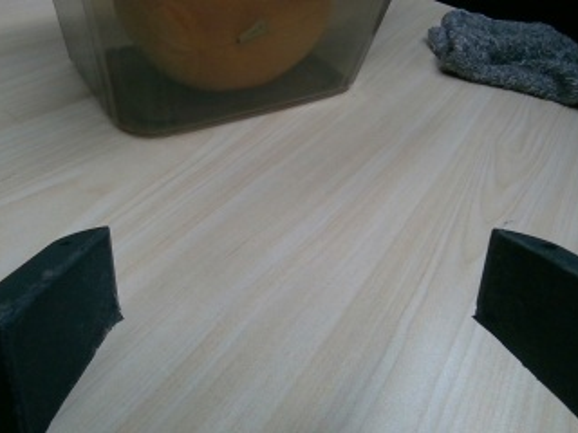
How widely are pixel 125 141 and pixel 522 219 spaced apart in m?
0.25

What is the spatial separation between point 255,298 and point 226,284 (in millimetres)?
15

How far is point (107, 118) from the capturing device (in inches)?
9.54

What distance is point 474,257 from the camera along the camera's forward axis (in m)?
0.22

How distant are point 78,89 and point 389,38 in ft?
1.01

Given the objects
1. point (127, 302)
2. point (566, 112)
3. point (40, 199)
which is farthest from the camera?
point (566, 112)

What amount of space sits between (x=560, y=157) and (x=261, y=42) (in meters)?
0.24

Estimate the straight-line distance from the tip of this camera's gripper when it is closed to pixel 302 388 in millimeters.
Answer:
71

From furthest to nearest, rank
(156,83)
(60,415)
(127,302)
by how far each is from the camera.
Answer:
(156,83) → (127,302) → (60,415)

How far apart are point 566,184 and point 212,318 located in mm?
263

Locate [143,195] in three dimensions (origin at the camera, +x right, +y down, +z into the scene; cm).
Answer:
(-7.7, -1.1, 20.4)

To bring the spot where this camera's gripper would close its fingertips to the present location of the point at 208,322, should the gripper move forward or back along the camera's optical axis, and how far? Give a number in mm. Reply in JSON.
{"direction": "forward", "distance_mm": 49}

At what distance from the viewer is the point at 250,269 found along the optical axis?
185mm

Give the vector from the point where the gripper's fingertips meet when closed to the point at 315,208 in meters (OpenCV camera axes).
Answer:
(0.013, -0.012, 0.108)

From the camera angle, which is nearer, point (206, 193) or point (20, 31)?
point (206, 193)

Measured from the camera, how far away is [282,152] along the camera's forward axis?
0.25m

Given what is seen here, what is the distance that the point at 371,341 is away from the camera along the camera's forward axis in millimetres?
172

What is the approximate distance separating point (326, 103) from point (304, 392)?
216 mm

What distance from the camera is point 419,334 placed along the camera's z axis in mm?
179

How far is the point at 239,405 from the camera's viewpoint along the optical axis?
14.3cm

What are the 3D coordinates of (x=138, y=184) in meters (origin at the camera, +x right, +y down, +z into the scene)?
(-0.082, -0.017, 0.208)

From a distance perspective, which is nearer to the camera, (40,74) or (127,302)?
(127,302)

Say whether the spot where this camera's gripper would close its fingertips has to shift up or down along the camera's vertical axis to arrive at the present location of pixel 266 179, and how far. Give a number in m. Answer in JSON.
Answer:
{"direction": "up", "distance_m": 0.029}

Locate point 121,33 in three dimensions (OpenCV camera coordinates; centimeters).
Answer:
(-8.3, -9.1, 18.8)

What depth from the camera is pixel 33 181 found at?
19.6 centimetres

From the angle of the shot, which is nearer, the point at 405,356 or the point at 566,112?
the point at 405,356

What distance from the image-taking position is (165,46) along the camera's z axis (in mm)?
201
